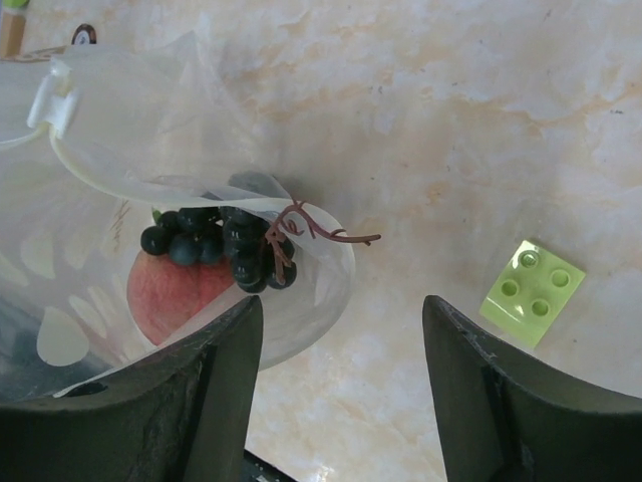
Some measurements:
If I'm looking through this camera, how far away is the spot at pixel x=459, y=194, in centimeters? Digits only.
23.6

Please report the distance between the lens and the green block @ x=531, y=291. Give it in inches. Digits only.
7.8

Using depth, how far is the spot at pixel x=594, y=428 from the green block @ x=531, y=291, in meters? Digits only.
0.169

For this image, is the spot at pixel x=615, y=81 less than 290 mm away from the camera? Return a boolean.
true

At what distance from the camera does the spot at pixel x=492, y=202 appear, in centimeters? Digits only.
22.6

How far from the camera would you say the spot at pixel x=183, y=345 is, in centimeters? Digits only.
10.0

